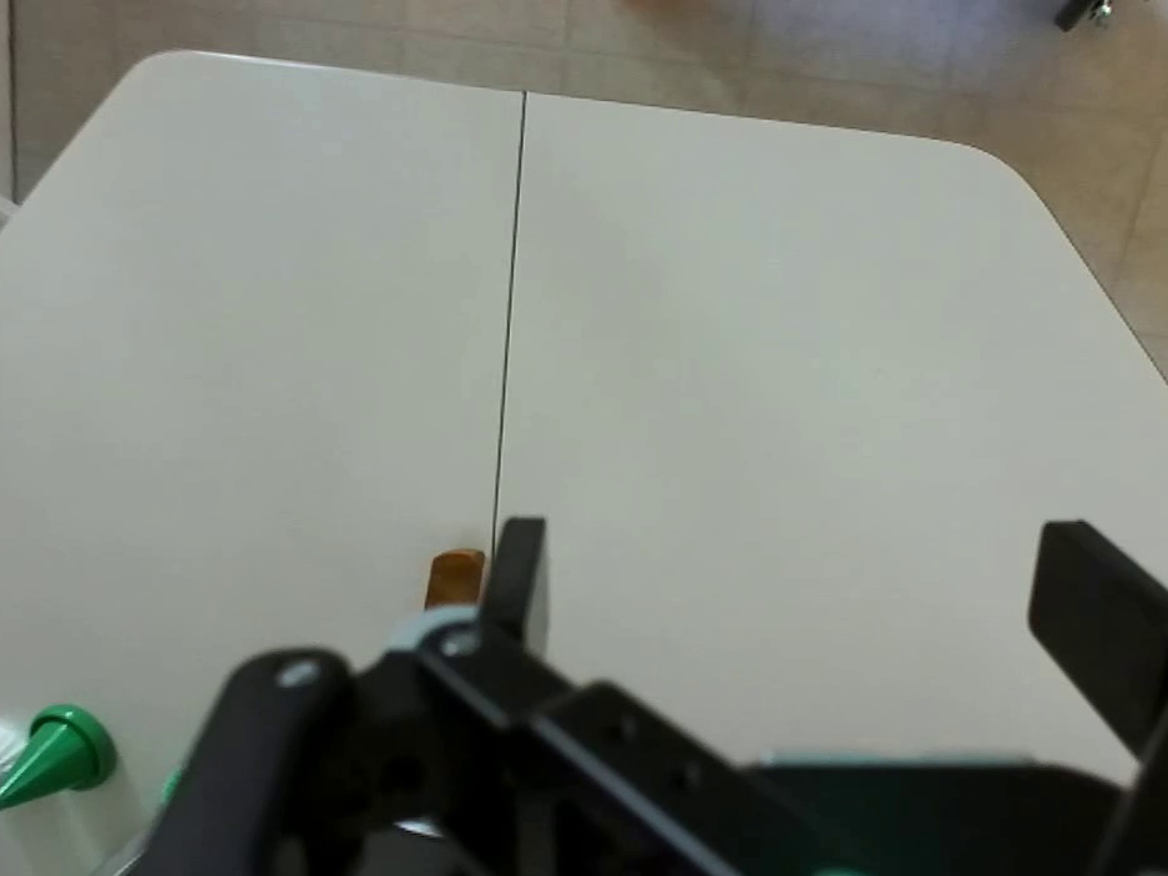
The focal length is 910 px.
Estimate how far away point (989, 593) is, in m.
0.462
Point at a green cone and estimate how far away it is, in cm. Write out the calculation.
Position in the image: (69, 755)
Edge pixels: (38, 714), (57, 792)
Size in the image = sqrt((57 - 38)^2 + (792 - 714)^2) = 80 px
Real size: about 6.1 cm
Depth = focal length * real size / size in the image = 910 * 6.1 / 80 = 69.4 cm
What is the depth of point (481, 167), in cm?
46.8
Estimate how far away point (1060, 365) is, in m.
0.420
